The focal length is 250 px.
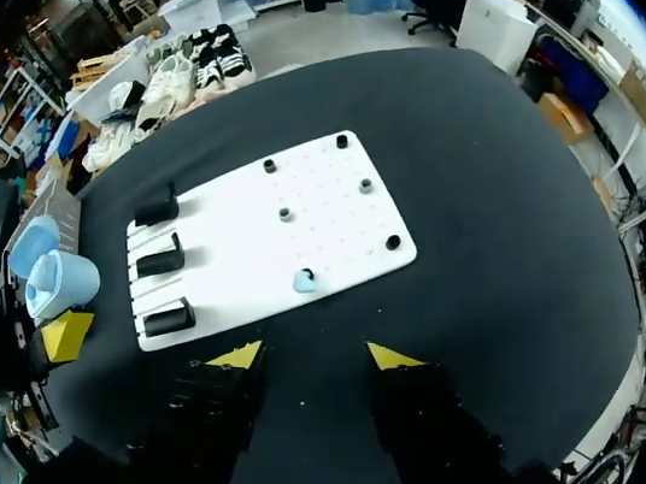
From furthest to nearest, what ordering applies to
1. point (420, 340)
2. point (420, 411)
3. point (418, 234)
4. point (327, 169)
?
1. point (327, 169)
2. point (418, 234)
3. point (420, 340)
4. point (420, 411)

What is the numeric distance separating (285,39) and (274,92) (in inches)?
81.67

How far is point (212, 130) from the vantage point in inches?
11.77

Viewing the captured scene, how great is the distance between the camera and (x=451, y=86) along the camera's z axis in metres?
0.30

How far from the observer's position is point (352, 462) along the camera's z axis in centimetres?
16.7

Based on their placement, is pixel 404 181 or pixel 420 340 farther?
pixel 404 181

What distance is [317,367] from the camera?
0.20 meters

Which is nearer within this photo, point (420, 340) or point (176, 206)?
point (420, 340)

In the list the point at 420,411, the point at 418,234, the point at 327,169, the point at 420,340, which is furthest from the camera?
the point at 327,169

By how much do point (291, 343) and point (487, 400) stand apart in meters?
0.20

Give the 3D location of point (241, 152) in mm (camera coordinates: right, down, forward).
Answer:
(-96, -108, 279)

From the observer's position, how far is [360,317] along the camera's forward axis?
0.21 metres

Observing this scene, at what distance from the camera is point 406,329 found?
20.4cm

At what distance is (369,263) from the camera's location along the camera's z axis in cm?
21.8

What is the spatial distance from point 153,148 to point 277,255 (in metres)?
0.28

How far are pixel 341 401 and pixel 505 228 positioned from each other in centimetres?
24.1

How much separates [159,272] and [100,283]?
0.14 m

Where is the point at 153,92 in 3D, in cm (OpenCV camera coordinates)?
(-56.8, -51.9, 61.0)

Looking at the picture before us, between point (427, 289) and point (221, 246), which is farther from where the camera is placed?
point (221, 246)

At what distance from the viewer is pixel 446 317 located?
20.4 centimetres

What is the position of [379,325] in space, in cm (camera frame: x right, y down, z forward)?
(4.9, 7.2, 20.7)

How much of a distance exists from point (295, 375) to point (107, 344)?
247 millimetres

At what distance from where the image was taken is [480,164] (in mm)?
251
